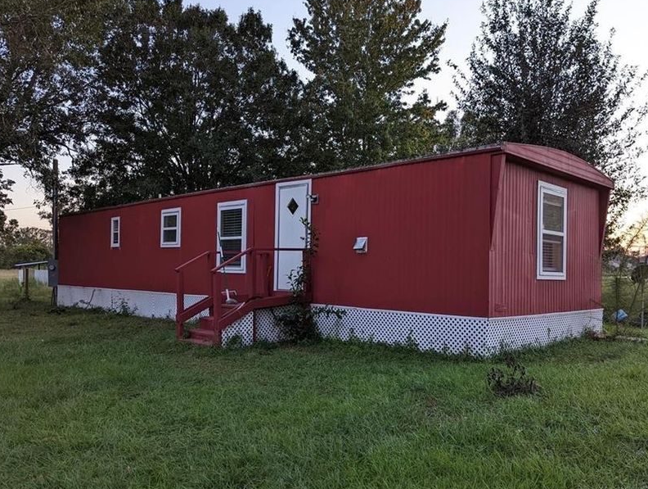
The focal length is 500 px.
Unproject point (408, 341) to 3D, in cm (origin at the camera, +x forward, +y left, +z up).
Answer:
(643, -110, -126)

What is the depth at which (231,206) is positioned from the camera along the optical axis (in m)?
9.13

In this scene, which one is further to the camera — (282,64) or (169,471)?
(282,64)

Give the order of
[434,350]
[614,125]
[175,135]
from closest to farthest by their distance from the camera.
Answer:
1. [434,350]
2. [614,125]
3. [175,135]

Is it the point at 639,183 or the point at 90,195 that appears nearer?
the point at 639,183

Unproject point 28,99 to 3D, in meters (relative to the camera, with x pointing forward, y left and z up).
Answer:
(11.75, 6.88, 3.37)

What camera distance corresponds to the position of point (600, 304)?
8.26 m

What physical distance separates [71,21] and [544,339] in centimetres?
1030

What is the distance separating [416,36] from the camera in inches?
730

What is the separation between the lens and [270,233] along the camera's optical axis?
8441mm

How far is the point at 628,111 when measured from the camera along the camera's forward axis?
10.8 metres

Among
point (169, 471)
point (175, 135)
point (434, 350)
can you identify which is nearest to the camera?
point (169, 471)

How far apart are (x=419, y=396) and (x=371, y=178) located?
3.66 metres

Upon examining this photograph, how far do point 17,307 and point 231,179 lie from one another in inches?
285

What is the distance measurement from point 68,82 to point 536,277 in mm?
11933

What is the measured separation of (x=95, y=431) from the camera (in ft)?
11.6

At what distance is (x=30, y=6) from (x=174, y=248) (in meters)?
5.02

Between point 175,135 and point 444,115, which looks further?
point 444,115

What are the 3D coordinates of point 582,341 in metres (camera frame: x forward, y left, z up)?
(7.18, -3.77, -1.41)

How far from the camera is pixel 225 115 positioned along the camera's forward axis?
54.0 ft

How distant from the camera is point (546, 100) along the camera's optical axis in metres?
10.8

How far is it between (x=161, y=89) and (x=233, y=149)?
2.96 m

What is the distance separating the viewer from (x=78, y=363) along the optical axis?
581 centimetres
